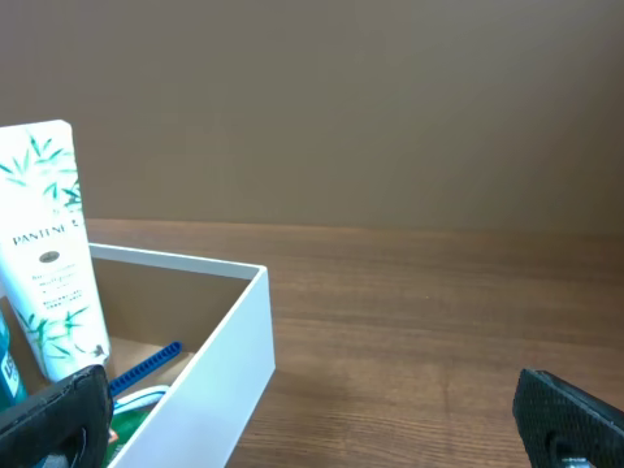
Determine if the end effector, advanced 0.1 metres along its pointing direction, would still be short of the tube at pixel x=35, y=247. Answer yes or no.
Yes

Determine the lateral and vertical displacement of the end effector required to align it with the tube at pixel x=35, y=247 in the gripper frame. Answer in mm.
left 191 / down 53

